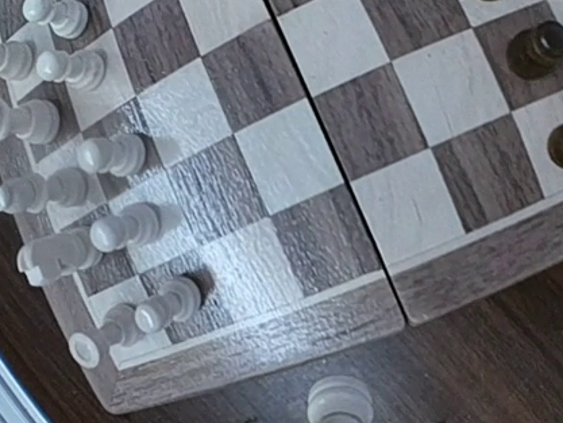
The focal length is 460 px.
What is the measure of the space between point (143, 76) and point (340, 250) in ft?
0.32

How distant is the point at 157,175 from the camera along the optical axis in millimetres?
165

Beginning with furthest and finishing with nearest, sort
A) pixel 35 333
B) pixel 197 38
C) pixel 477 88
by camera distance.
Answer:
pixel 35 333, pixel 197 38, pixel 477 88

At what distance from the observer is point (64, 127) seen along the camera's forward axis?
174mm

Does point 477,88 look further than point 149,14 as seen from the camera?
No

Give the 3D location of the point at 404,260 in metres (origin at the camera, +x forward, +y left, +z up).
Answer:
(0.147, -0.040, -0.016)

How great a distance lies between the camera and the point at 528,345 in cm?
16.4

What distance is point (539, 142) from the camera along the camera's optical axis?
0.13 meters

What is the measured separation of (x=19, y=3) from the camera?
0.571ft

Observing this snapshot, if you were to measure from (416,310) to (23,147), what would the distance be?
0.574 ft

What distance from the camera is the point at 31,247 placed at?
0.14 m

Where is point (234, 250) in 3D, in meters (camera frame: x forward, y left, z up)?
(0.161, 0.017, -0.014)

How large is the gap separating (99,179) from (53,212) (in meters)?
0.03

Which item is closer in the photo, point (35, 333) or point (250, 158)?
point (250, 158)

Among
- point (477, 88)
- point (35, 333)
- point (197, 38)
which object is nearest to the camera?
point (477, 88)

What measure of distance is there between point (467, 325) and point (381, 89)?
0.10m

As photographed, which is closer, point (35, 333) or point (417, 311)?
point (417, 311)

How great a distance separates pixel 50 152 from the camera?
0.18 m

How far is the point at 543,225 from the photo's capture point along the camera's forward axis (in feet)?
0.44

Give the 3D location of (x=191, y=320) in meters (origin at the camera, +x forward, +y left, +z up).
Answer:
(0.170, 0.035, -0.041)

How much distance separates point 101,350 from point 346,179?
0.10 metres

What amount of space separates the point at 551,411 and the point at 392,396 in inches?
2.90

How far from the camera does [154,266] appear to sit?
17.0cm
